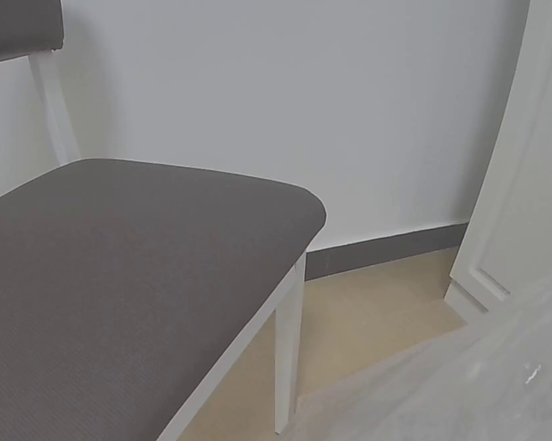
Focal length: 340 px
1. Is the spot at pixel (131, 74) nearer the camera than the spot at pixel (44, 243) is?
No
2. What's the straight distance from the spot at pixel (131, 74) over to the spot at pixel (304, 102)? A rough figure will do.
32 cm
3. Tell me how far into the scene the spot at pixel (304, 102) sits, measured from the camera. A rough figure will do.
70 cm
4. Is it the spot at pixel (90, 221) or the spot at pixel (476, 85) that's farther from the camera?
The spot at pixel (476, 85)
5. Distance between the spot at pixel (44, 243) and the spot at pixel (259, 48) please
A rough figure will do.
51 cm
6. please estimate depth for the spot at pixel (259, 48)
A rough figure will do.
62 cm
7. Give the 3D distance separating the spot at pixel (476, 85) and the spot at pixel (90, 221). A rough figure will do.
94 cm
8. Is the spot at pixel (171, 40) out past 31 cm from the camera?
Yes
